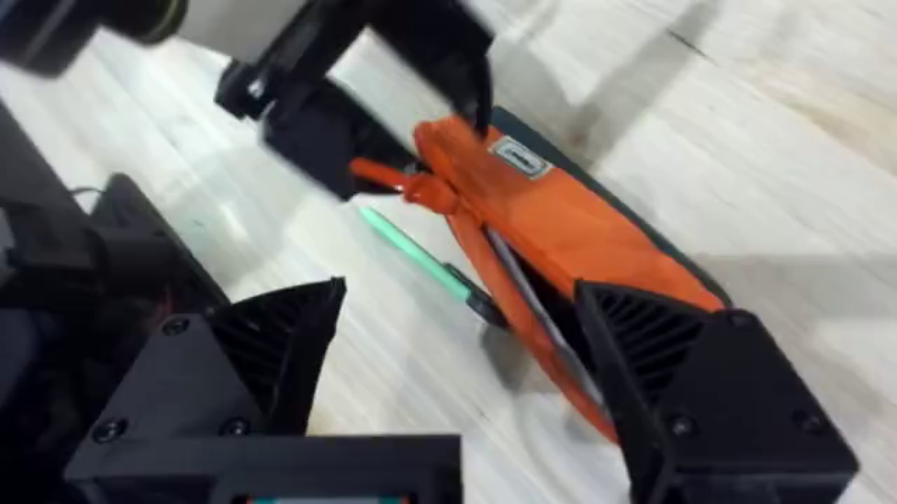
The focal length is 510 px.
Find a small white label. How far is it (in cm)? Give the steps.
Location: (509, 149)
Endpoints: (497, 141), (544, 174)
Apparent size = sqrt((544 - 497)^2 + (174 - 141)^2) = 57 px
Real size: about 3.7 cm
Depth = focal length * real size / apparent size = 510 * 3.7 / 57 = 33.1 cm
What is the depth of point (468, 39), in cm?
24.3
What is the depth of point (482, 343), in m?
0.367
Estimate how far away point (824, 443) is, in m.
0.101
